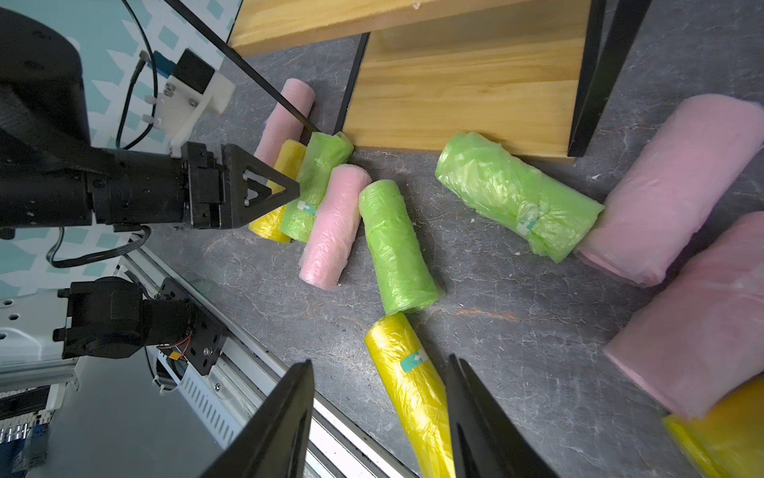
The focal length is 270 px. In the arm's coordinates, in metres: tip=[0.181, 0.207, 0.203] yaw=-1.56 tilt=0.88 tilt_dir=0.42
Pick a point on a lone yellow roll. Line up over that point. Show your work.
Lone yellow roll: at (397, 351)
Going straight down, the gripper lands at: (462, 348)
Offset right in the picture ~ -0.051 m
Offset up in the picture ~ -0.002 m
Picture right, in the arm's axes = (cos(yaw), sin(yaw)) = (cos(-1.56), sin(-1.56)) = (0.011, -1.000)
Picture up, in the arm's axes = (-sin(yaw), cos(yaw)) = (1.000, 0.011)
Move = offset right * picture right + offset up * picture up = -0.051 * (0.011, -1.000) + (-0.002) * (1.000, 0.011) = (-0.003, 0.051) m
Goal = tip + move = (0.181, 0.207) + (-0.003, 0.051) = (0.178, 0.258) m
Distance to move = sqrt((-0.003)**2 + 0.051**2) = 0.051 m
Lined up before moving (within 0.02 m)? 0.051 >= 0.02, so no
